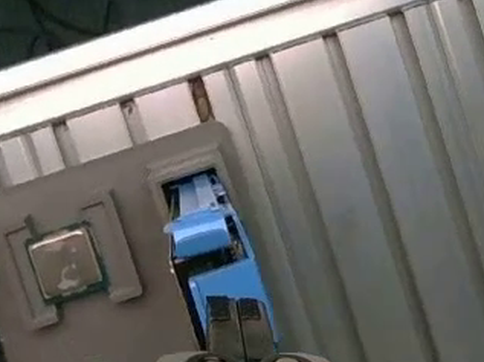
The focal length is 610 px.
After a horizontal flip of the picture, would the disk sit further to the right or left than the square silver chip at (67, 260)? Left
Suppose this picture is shown in an ordinary, unmirrored preview. Does the disk appear on the left or right side of the square silver chip at (67, 260)? Right
To put the grey tray at (101, 185) dead centre, is aiming the camera a bit more to the left the correct fix? Yes
